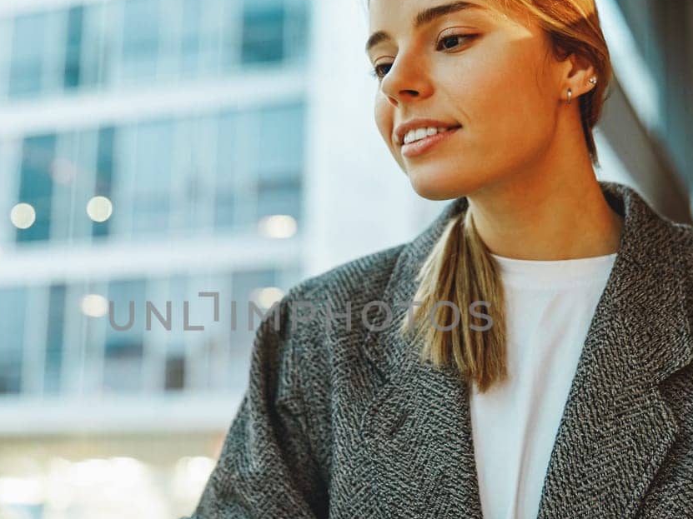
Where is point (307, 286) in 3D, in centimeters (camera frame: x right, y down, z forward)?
(-4, 3, 128)

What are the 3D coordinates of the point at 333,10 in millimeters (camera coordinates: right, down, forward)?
(-117, -2112, 10185)

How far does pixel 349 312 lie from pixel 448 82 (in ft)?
0.85

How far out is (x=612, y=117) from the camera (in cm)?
314

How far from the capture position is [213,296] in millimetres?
1852

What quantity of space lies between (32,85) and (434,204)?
1242 centimetres

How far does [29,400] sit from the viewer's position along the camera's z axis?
14.4 meters

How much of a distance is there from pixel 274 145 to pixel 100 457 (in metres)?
4.48

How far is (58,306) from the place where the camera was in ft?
45.5

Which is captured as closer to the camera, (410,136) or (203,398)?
(410,136)

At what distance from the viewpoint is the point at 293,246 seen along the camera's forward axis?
12.6m

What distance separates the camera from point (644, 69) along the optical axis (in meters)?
3.65

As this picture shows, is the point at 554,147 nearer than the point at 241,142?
Yes

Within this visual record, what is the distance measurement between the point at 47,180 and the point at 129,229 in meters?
1.53

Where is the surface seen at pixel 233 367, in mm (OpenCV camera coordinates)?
(-1277, 1220, 13293)

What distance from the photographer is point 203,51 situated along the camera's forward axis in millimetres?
13280

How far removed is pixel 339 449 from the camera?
3.82 ft

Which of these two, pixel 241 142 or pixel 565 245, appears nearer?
pixel 565 245

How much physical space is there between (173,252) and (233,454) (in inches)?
481

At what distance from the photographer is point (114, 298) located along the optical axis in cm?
1328

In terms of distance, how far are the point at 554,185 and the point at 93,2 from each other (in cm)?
1352

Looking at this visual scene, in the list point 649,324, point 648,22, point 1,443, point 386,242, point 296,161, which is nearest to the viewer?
point 649,324

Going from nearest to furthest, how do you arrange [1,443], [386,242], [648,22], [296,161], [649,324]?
[649,324]
[386,242]
[648,22]
[296,161]
[1,443]
